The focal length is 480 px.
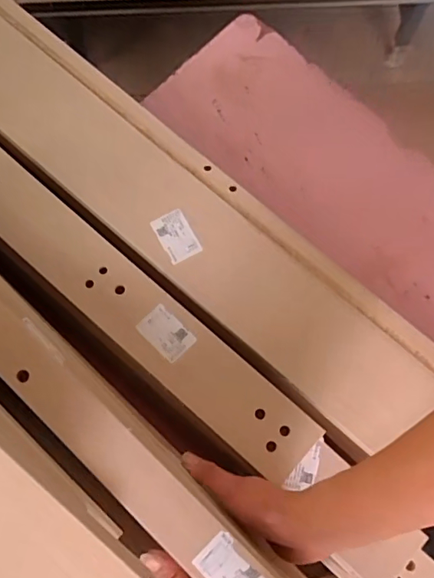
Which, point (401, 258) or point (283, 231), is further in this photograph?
point (401, 258)

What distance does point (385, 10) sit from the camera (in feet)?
5.065

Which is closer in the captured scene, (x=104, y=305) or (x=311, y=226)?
(x=104, y=305)

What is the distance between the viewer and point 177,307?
0.537 metres

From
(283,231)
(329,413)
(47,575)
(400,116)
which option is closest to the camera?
(47,575)

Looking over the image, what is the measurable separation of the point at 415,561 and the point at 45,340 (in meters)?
0.451

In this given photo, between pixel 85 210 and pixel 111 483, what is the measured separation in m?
0.323

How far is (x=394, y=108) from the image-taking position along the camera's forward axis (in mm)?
1670

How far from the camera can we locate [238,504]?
0.406m

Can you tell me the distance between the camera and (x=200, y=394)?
50.9cm

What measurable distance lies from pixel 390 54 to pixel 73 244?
146.1 centimetres

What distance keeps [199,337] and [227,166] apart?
12.34 inches

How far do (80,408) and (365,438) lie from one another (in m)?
0.296

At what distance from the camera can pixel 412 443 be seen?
0.378 metres

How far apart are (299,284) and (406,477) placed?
0.799 ft

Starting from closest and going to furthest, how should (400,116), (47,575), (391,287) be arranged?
1. (47,575)
2. (391,287)
3. (400,116)

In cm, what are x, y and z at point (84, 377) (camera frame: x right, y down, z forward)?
(-12.3, 8.4, 43.1)

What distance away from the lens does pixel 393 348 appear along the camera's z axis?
534 millimetres

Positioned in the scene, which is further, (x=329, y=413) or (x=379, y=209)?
(x=379, y=209)

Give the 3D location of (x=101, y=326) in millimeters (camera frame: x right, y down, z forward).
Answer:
(-130, 45, 529)

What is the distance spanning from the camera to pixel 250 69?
79.1 cm

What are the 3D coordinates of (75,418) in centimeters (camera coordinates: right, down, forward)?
(-12.5, 11.5, 40.5)

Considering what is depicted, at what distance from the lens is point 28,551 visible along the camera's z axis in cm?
18.1
